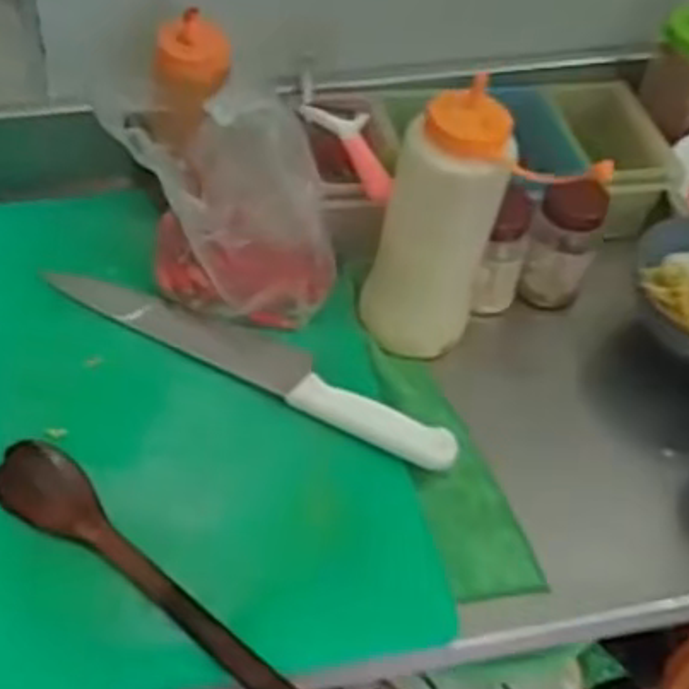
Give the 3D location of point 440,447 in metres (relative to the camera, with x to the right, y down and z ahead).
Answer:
(0.070, 0.076, 0.780)

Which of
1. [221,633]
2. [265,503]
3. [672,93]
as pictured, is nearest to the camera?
[221,633]

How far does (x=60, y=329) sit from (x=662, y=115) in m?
0.593

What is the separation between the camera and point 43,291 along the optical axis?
0.848 metres

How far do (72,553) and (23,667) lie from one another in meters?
0.081

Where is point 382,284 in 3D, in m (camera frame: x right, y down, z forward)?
(0.030, -0.048, 0.853)

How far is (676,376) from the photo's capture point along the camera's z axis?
0.916 m

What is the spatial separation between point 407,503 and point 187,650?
19.6cm

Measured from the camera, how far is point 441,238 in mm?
804

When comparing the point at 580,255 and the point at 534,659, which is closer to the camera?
the point at 580,255

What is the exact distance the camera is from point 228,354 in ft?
2.724

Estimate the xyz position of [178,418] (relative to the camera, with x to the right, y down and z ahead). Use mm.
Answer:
(-127, 56, 790)

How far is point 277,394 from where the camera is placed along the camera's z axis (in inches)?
31.81

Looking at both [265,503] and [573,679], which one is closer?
[265,503]

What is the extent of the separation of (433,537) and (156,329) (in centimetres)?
27.8

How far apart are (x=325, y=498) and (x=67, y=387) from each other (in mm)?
218

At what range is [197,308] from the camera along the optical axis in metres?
0.858

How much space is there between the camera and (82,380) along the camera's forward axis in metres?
0.806

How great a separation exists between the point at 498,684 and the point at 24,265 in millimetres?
591

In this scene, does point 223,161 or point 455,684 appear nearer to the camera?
point 223,161

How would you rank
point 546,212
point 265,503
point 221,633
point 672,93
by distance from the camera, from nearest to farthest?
point 221,633 → point 265,503 → point 546,212 → point 672,93

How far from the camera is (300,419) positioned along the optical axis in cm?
80.0

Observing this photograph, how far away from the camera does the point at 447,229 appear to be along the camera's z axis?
0.798 m
